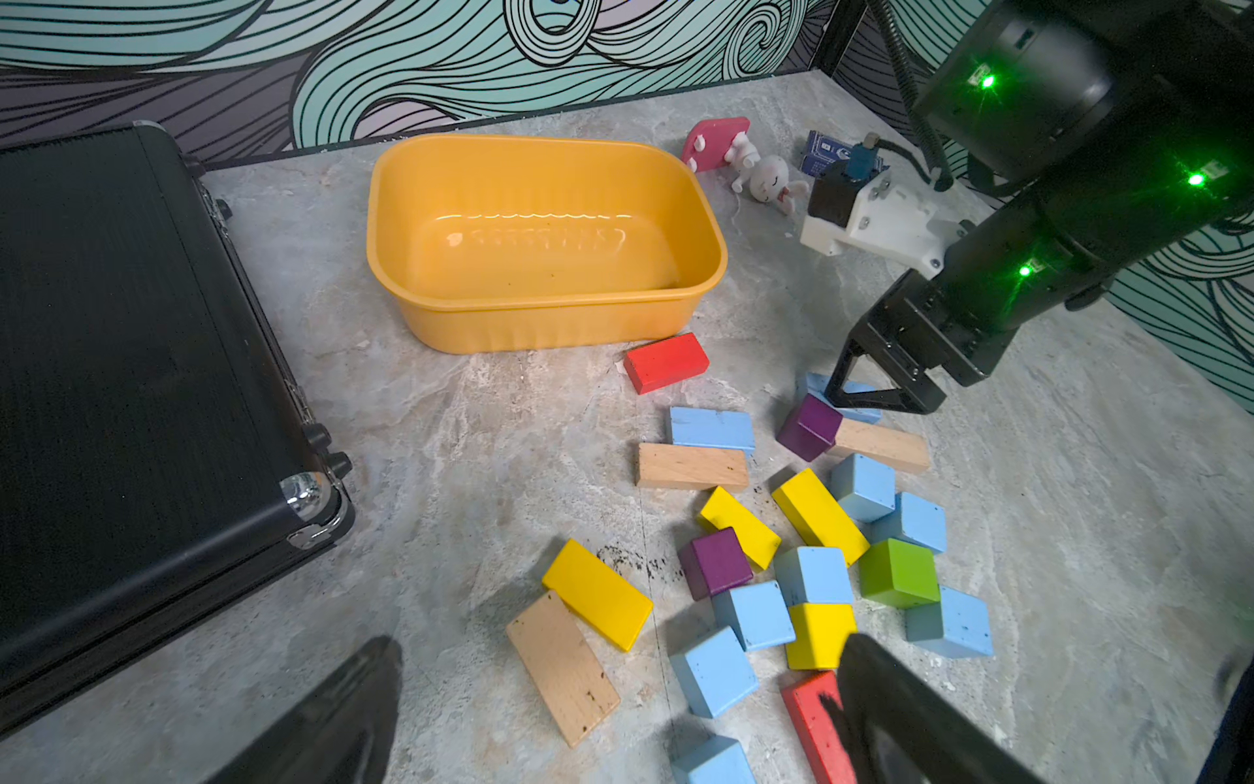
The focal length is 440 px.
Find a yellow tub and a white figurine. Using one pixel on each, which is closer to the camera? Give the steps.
Yellow tub: pixel (537, 243), depth ≈ 38.5 cm
White figurine: pixel (768, 181), depth ≈ 45.1 cm
Comparison: 38.5 < 45.1
Answer: yellow tub
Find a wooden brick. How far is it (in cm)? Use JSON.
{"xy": [559, 660], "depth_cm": 21.4}
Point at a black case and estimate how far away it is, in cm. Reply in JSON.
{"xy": [159, 428], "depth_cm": 20.1}
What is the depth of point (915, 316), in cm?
25.6
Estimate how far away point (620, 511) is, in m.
0.29
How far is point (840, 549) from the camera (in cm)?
26.6
